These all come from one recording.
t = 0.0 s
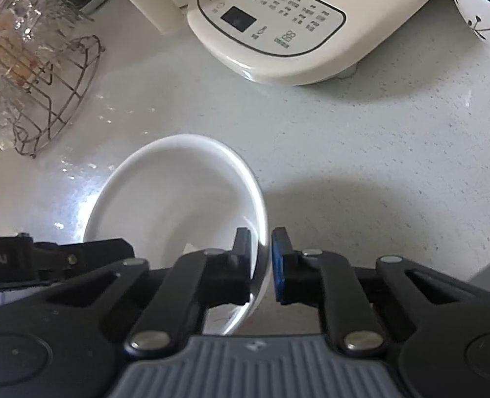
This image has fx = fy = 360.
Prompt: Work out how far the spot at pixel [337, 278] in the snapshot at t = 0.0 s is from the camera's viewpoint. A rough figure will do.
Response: approximately 0.09 metres

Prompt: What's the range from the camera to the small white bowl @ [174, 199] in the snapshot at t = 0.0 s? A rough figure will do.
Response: approximately 0.19 metres

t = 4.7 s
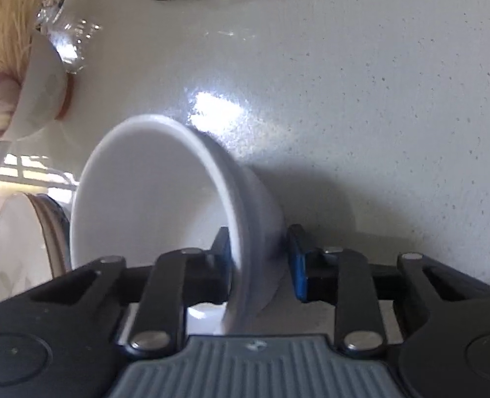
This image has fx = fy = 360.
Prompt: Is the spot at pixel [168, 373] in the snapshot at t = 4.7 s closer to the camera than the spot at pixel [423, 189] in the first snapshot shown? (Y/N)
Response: Y

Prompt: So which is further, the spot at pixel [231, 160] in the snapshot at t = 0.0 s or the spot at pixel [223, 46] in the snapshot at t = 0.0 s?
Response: the spot at pixel [223, 46] in the snapshot at t = 0.0 s

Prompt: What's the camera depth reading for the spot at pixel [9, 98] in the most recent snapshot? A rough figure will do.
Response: approximately 0.26 metres

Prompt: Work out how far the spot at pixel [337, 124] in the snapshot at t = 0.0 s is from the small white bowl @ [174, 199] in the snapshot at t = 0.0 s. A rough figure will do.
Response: approximately 0.10 metres

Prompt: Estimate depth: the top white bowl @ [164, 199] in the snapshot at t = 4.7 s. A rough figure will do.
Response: approximately 0.17 metres

